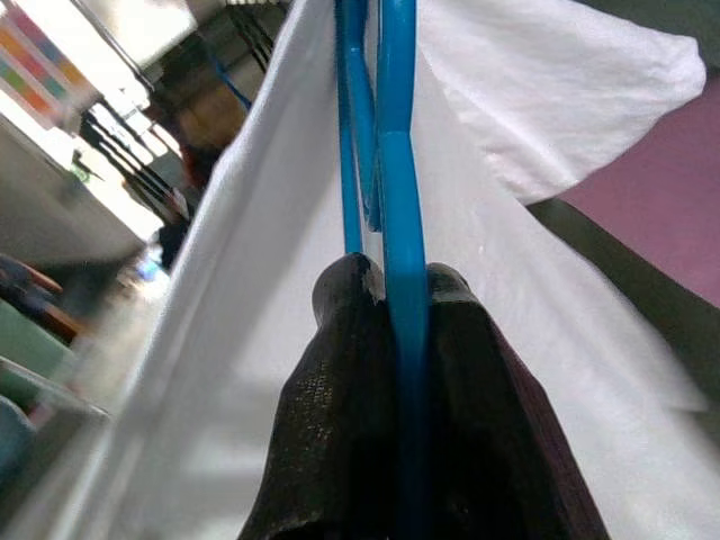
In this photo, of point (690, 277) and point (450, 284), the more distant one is point (690, 277).
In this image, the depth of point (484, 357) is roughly 6 centimeters.
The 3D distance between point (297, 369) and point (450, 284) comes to 3 centimeters.
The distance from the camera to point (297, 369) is 7 centimeters.
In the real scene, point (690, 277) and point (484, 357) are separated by 56 centimeters, point to point.
